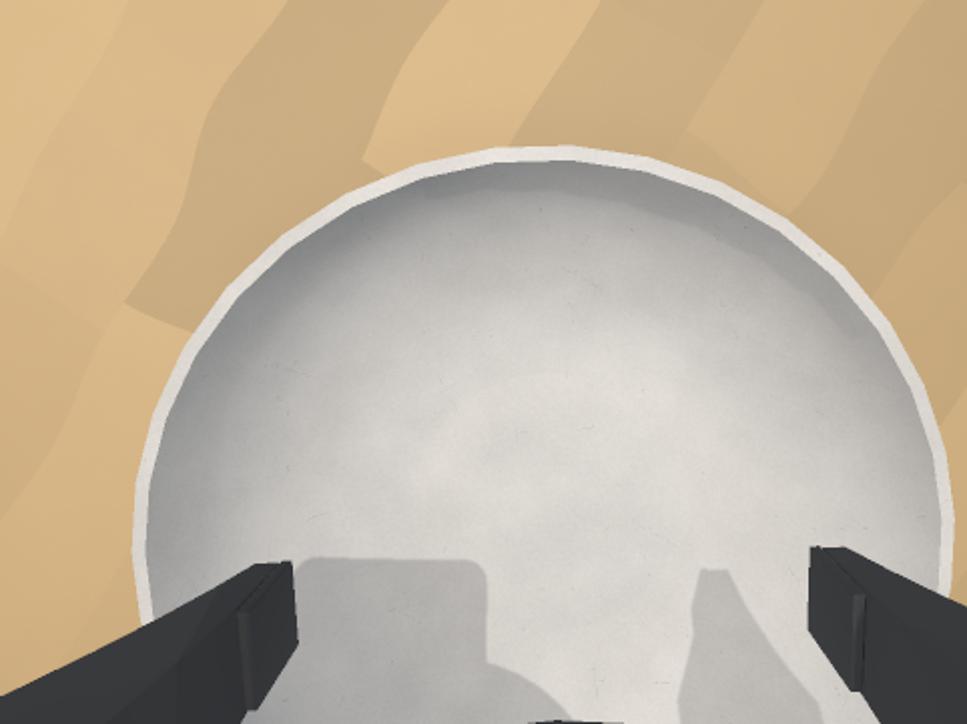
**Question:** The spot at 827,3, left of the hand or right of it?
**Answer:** right

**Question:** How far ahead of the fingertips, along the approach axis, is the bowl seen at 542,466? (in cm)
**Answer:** 6.9

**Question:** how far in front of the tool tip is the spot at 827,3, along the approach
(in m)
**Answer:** 0.073

